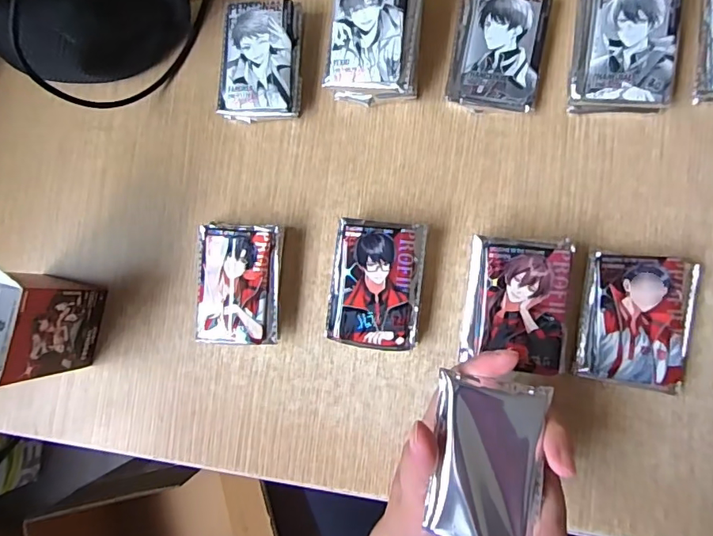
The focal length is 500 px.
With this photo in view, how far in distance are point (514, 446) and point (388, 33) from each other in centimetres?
27.8

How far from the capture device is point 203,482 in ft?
2.981

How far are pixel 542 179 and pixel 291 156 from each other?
19.2 centimetres

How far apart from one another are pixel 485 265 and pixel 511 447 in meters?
0.118

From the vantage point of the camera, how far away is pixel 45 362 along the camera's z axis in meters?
0.335

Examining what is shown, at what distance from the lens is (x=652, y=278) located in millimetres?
350

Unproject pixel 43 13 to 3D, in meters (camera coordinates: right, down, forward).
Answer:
(-0.229, -0.185, 0.341)

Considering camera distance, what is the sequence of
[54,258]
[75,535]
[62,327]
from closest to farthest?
[62,327] < [54,258] < [75,535]

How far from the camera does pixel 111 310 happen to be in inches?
15.50

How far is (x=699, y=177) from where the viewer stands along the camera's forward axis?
0.368 meters

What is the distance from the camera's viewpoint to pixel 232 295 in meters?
0.368

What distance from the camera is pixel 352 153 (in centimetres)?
39.2

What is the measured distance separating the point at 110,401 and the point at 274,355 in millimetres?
138

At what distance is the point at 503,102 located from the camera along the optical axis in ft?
1.221

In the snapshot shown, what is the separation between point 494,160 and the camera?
383mm

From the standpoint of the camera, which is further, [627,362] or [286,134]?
[286,134]

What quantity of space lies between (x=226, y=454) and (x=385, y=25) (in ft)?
1.113

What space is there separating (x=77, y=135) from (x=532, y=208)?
1.216 ft

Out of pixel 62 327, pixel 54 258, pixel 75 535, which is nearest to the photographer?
pixel 62 327

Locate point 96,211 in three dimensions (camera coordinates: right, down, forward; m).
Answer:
(-0.215, -0.047, 0.397)

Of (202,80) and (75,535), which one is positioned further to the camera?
(75,535)

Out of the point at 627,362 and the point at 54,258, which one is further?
the point at 54,258

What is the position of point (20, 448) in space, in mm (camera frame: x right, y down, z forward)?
(-629, 338, 911)
